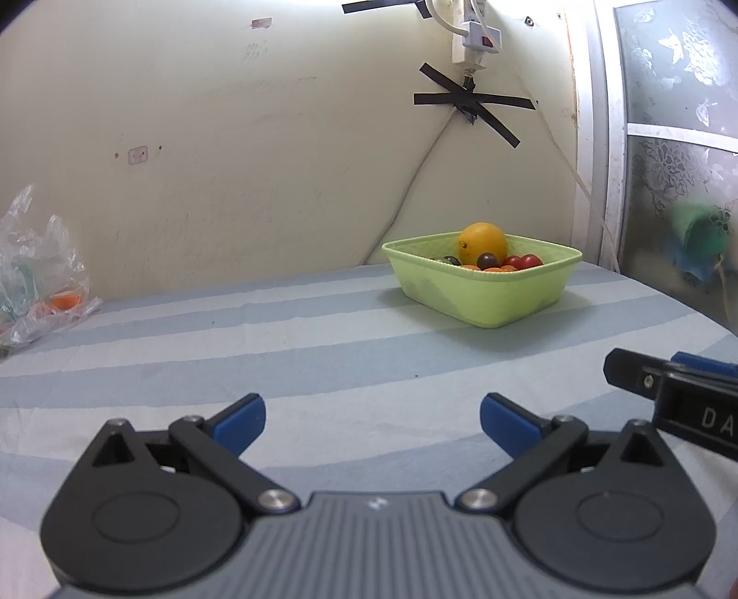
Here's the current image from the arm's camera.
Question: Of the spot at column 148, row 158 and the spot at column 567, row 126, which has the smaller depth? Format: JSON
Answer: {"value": "spot at column 148, row 158"}

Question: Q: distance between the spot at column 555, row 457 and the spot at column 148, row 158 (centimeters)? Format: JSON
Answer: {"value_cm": 55.1}

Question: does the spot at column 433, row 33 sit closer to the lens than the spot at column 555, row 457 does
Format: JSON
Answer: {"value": false}

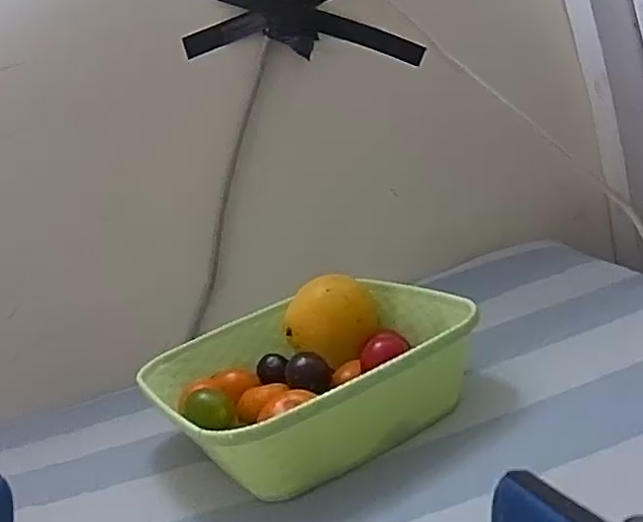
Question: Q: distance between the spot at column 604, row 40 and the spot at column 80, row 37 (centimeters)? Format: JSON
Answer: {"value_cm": 44.2}

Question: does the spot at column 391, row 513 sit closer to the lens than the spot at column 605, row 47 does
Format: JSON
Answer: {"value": true}

